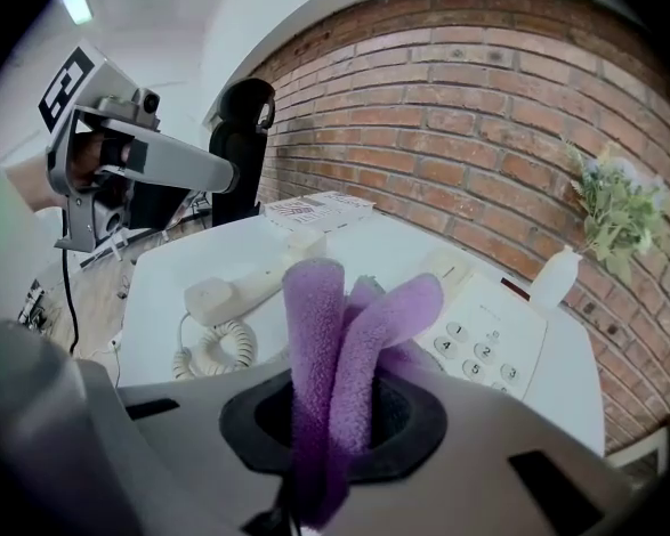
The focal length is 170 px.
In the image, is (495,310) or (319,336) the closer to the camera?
(319,336)

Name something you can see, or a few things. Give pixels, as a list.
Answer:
- purple cloth [333,343]

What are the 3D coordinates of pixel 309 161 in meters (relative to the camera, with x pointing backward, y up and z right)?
(-0.635, 0.435, -0.103)

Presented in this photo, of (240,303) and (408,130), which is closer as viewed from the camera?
(240,303)

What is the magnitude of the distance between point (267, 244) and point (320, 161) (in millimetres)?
466

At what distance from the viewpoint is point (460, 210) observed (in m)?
0.333

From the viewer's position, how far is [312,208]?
15.27 inches

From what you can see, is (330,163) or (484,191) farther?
(330,163)

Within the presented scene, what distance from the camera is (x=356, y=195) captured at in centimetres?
53.9

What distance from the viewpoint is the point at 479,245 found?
12.83 inches

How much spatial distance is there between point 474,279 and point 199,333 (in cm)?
29.5

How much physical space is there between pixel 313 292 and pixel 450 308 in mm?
127

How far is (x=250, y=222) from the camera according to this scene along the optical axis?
39.0 cm

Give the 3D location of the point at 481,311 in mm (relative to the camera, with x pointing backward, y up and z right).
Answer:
(-127, -40, 133)

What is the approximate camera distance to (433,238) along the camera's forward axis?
0.387 metres

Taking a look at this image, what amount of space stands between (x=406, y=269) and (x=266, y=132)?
707 mm

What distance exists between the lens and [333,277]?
97 mm

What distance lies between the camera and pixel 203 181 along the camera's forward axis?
0.094m
